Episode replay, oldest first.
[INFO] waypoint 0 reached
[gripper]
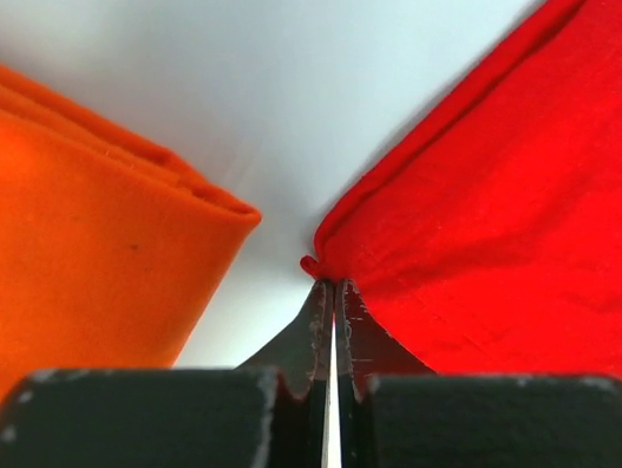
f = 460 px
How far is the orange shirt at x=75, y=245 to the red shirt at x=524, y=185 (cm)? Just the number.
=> 13.0
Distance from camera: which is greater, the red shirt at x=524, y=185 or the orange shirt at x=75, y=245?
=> red shirt
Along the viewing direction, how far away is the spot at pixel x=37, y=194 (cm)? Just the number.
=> 10.8
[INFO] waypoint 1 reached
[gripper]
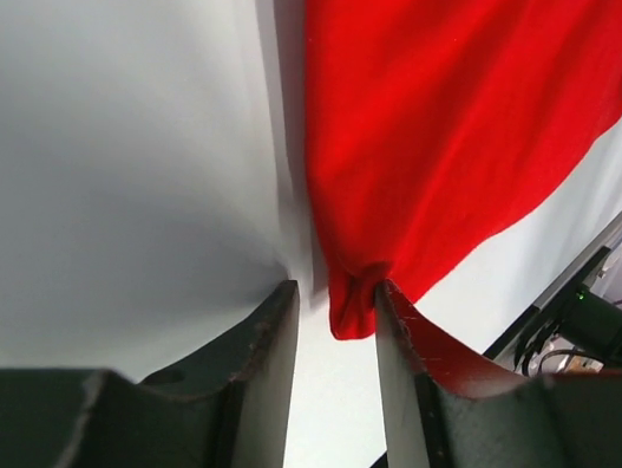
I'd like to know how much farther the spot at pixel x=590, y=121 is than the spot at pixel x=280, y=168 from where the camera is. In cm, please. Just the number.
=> 12.5
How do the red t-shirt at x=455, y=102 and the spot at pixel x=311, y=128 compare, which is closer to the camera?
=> spot at pixel x=311, y=128
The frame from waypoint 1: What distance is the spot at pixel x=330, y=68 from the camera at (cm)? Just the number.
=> 11.1
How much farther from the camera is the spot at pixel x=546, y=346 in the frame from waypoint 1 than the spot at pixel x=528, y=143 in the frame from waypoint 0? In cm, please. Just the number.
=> 35.7
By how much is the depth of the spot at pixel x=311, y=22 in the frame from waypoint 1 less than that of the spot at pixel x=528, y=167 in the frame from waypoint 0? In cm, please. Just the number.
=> 4.0
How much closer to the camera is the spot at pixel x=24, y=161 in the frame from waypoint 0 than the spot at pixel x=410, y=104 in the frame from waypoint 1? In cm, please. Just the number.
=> 3.1
